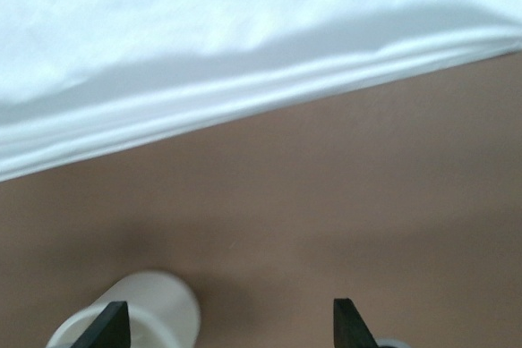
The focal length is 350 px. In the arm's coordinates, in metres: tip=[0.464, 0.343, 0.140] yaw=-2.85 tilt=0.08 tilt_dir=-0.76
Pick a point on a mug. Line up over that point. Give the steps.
Mug: pixel (146, 320)
Where the gripper would land: (247, 239)
Gap right in the image: about -0.060 m
Gap up in the image: about -0.032 m
Image right, in the arm's axes = (cos(yaw), sin(yaw)) = (cos(-2.85), sin(-2.85)) = (-0.958, -0.287)
Image up, in the arm's axes = (-sin(yaw), cos(yaw)) = (0.287, -0.958)
Move = gap right * image right + gap up * image up = -0.060 * (-0.958, -0.287) + (-0.032) * (0.287, -0.958) = (0.048, 0.048) m
Target = tip + move = (0.464, 0.343) + (0.048, 0.048) = (0.512, 0.391) m
Length of the move = sqrt(0.048^2 + 0.048^2) = 0.068 m
Already lined up (within 0.02 m)? 0.068 >= 0.02, so no
